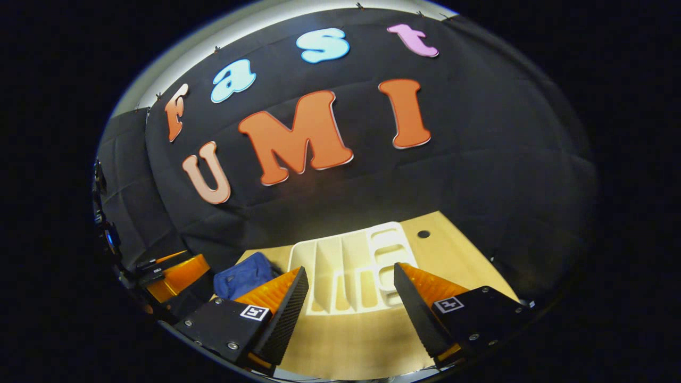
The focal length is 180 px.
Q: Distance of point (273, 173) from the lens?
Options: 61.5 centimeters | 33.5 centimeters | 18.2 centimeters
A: 61.5 centimeters
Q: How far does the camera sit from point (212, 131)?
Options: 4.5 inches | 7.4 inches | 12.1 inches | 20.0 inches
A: 20.0 inches
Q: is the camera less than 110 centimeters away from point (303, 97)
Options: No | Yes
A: Yes
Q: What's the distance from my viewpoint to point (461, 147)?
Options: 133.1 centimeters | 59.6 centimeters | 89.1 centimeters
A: 59.6 centimeters
